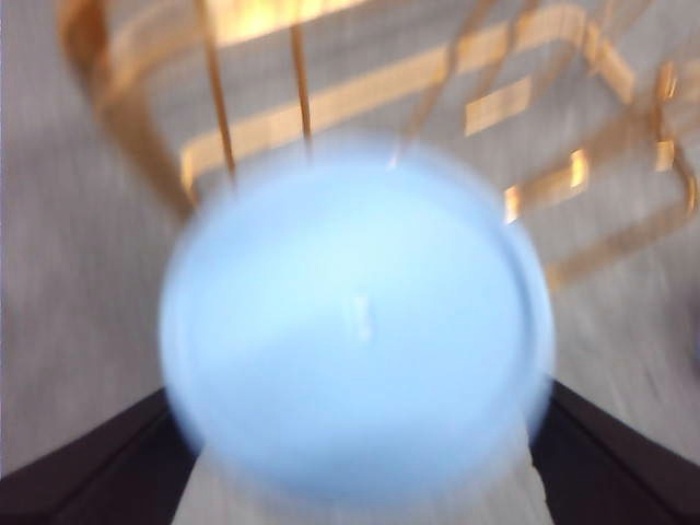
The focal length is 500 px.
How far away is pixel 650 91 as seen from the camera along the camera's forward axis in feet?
0.916

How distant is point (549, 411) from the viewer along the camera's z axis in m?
0.105

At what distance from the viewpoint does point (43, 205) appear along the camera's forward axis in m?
0.223

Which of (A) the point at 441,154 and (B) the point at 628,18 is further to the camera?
(B) the point at 628,18

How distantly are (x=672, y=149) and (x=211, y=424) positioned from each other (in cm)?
28.8

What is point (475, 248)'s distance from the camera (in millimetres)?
79

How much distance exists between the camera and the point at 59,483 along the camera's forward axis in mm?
75

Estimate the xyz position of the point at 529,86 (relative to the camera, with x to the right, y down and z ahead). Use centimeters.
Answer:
(9.0, -9.5, 27.0)

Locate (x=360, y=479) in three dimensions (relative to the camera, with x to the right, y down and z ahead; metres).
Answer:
(-0.001, 0.030, 0.069)

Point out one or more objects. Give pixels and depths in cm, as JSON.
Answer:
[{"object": "rack", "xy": [372, 94], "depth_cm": 25.7}, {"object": "cup", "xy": [356, 327], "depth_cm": 7.4}]

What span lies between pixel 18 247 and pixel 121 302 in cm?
5.1

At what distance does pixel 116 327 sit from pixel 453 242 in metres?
0.183

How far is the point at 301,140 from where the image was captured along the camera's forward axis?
24.6cm

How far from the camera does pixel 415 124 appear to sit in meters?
0.256

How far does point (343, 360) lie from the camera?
0.238ft

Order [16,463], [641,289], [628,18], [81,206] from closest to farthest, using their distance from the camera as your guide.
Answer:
1. [16,463]
2. [81,206]
3. [641,289]
4. [628,18]

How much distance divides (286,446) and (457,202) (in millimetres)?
45

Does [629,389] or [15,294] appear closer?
[15,294]
